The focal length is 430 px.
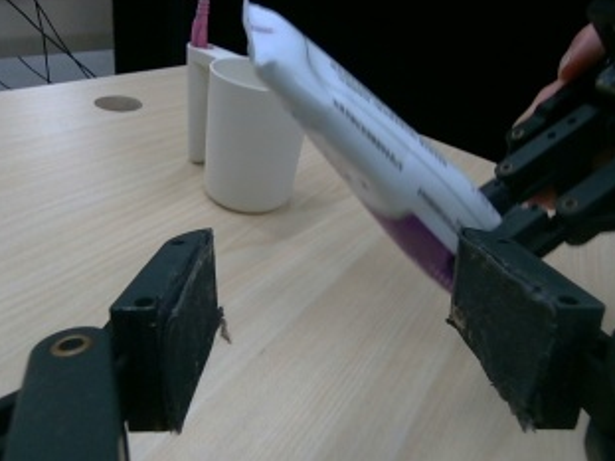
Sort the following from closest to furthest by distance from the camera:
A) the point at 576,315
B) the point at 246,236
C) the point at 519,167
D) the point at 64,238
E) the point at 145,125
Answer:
1. the point at 576,315
2. the point at 519,167
3. the point at 64,238
4. the point at 246,236
5. the point at 145,125

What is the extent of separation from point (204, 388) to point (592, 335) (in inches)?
6.65

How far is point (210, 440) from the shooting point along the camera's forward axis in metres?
0.179

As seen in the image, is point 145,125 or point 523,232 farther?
point 145,125

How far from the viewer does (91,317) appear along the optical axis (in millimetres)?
218

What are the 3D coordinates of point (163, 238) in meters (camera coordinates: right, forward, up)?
(-0.095, 0.282, -0.005)

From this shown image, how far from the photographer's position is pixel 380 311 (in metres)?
0.263

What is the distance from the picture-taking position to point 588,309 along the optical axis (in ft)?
0.215

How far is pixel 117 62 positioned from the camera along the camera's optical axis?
131.3cm

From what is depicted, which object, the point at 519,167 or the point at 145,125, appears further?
the point at 145,125

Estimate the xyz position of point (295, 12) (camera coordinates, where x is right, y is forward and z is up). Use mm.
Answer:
(-32, 1121, 572)

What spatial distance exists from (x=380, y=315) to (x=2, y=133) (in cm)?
34.3

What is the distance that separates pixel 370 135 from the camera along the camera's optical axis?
133 millimetres

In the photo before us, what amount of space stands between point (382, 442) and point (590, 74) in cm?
18.6

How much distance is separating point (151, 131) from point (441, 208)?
342 millimetres

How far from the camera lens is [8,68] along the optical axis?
4.506ft

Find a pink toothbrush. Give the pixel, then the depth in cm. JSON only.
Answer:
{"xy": [202, 16], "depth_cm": 31.3}

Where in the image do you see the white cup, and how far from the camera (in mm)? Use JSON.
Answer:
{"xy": [250, 133], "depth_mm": 283}

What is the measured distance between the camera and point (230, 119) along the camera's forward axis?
28.1cm
